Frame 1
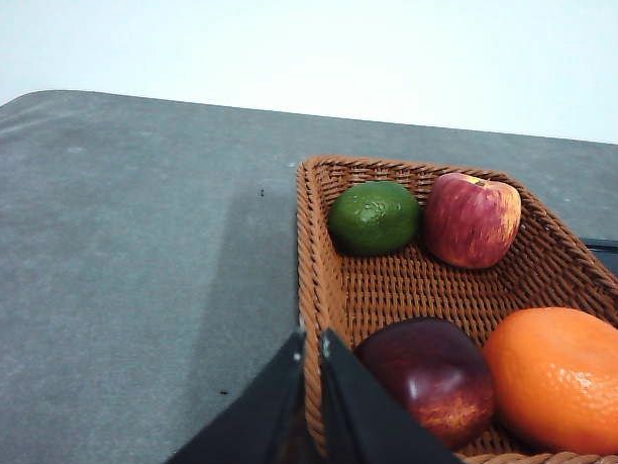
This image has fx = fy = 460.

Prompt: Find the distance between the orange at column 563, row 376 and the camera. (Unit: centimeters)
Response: 20.1

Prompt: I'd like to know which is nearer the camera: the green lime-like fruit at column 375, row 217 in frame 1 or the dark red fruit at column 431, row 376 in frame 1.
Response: dark red fruit

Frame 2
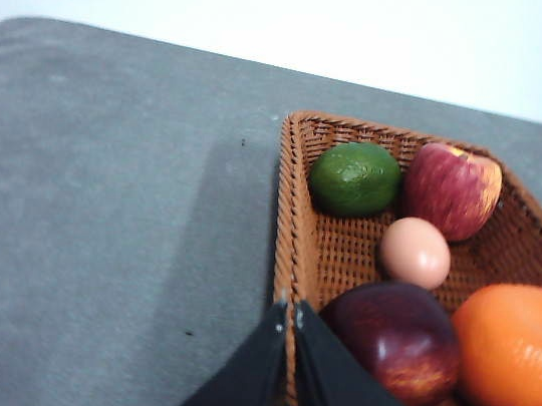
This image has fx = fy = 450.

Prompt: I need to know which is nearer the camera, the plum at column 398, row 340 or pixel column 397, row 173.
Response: plum at column 398, row 340

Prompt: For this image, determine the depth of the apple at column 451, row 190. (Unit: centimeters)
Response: 32.3

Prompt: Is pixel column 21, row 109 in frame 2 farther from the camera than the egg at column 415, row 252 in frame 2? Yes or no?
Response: Yes.

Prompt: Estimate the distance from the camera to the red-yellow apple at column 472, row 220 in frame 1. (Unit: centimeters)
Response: 32.8

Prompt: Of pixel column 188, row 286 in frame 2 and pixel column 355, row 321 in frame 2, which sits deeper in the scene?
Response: pixel column 188, row 286 in frame 2

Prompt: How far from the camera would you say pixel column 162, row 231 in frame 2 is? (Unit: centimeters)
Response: 32.6

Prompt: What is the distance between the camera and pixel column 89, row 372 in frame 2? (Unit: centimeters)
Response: 22.7

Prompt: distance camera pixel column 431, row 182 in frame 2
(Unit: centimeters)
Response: 33.0

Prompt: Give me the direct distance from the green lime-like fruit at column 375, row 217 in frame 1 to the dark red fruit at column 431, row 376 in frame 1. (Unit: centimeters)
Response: 15.9

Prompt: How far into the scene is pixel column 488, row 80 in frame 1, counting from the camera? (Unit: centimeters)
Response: 69.9

